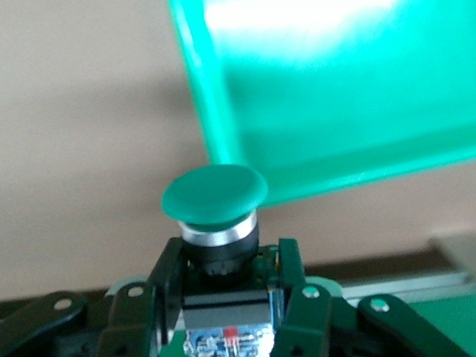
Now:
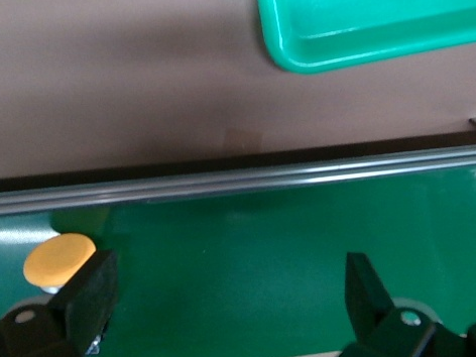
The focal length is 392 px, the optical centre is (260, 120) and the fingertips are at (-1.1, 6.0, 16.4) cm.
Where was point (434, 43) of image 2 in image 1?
[376, 176]
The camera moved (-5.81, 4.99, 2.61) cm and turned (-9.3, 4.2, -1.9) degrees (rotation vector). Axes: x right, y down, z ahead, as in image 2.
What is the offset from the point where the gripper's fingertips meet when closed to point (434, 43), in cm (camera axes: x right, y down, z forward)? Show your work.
In image 1: (376, 176)
Lens distortion: small
Corrected for the turn = (376, 176) rotated by (9.3, -4.2, 1.9) degrees = (343, 115)
Disparity in x = 343 − 434 = -91 px
Pixels from centre = 343 − 260 = 83 px
Depth = (focal length × move right − pixels from centre × move ahead) / disparity = (392 × (-5.81) − 83 × 2.61) / (-91) = (-2277.52 − 216.63) / (-91) = -2494.15 / (-91) = 27.4 cm
Right of the camera = (x − centre x) × depth / focal length = (434 − 260) × 27.4 / 392 = 12.2 cm
Down from the camera = (y − centre y) × depth / focal length = (43 − 120) × 27.4 / 392 = -5.4 cm
Offset = (right, down, depth) − fingertips = (12.2, -5.4, 27.4) − (-1.1, 6.0, 16.4) = (13.3, -11.4, 11.0) cm
Would closing now pinch that exact spot? no
